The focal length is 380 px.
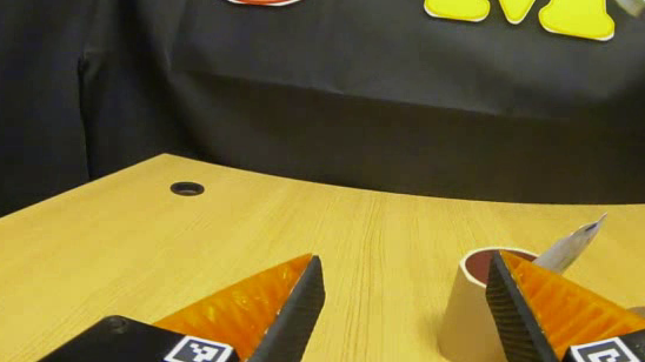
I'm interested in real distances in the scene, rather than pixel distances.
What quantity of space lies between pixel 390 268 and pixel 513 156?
1.107 feet

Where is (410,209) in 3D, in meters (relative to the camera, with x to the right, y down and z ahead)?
(0.130, 0.052, 0.559)

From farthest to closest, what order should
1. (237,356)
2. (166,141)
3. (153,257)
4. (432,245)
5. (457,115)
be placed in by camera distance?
(166,141)
(457,115)
(432,245)
(153,257)
(237,356)

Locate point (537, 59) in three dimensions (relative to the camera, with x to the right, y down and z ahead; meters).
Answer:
(0.335, -0.210, 0.491)

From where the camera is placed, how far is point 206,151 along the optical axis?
68.0cm

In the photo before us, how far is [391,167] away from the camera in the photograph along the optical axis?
62.1 centimetres

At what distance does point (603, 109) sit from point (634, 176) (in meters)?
0.195

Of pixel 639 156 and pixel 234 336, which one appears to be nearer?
pixel 234 336

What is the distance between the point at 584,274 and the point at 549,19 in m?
0.445

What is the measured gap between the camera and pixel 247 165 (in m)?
0.671

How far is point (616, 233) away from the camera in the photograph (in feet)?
1.467

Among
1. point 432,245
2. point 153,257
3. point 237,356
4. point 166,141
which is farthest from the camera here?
point 166,141

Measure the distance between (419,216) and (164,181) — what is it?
385 millimetres

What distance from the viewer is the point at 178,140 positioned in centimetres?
69.0

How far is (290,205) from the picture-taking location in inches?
21.19

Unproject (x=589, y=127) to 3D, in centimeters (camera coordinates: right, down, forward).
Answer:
(44.3, -8.5, 51.1)

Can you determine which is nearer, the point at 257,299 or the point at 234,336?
the point at 234,336

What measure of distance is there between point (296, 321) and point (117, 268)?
0.273 meters

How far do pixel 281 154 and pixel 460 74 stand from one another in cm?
33.7

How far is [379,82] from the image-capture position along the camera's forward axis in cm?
56.8

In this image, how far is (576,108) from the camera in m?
0.501

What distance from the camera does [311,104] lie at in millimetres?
605

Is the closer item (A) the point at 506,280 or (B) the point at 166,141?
(A) the point at 506,280
